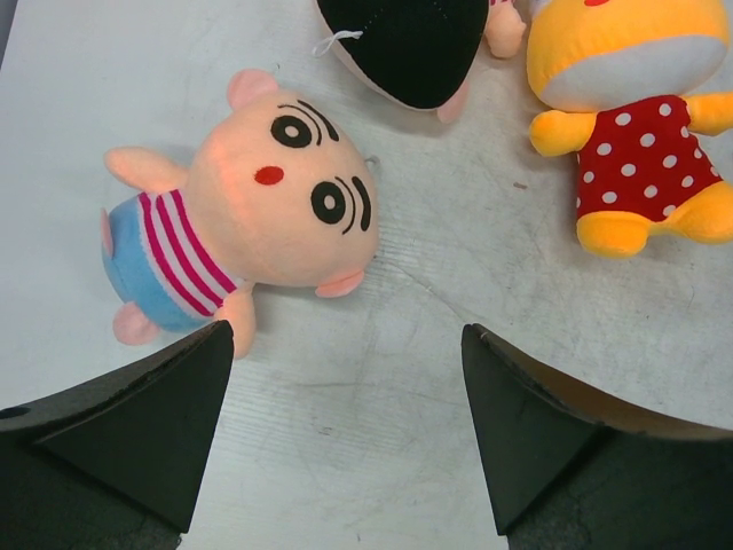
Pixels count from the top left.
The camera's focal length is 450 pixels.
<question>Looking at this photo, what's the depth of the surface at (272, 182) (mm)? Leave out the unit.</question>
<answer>228</answer>
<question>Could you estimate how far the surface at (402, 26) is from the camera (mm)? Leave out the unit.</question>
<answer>248</answer>
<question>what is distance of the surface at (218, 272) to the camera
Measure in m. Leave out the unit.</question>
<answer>0.256</answer>
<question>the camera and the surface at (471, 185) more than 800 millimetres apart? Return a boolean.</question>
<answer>False</answer>
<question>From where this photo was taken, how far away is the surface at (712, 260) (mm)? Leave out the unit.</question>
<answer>342</answer>
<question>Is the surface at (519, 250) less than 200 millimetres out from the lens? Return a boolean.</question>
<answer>False</answer>
